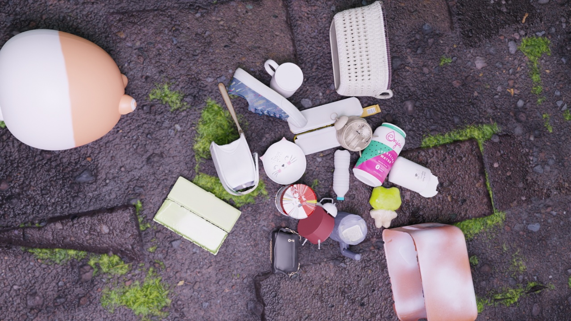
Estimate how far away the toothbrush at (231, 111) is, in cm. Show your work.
Opposite edges: (220, 82), (240, 134)
Actual size across the line of sight ~ 15.1 cm
Apparent size = sqrt((240 - 220)**2 + (134 - 82)**2) = 56 px
Focal length ~ 410 px
Distance = focal length * actual size / apparent size = 410 * 15.1 / 56 = 110.6 cm
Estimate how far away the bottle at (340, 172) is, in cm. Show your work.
Opposite edges: (342, 150), (340, 200)
Actual size across the line of sight ~ 13.9 cm
Apparent size = sqrt((342 - 340)**2 + (200 - 150)**2) = 50 px
Distance = focal length * actual size / apparent size = 410 * 13.9 / 50 = 114.0 cm
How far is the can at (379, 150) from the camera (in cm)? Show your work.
Opposite edges: (396, 125), (364, 183)
Actual size across the line of sight ~ 18.2 cm
Apparent size = sqrt((396 - 364)**2 + (183 - 125)**2) = 66 px
Distance = focal length * actual size / apparent size = 410 * 18.2 / 66 = 113.1 cm
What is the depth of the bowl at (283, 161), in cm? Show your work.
Opposite edges: (269, 146), (300, 178)
Actual size across the line of sight ~ 11.9 cm
Apparent size = sqrt((300 - 269)**2 + (178 - 146)**2) = 45 px
Distance = focal length * actual size / apparent size = 410 * 11.9 / 45 = 108.4 cm
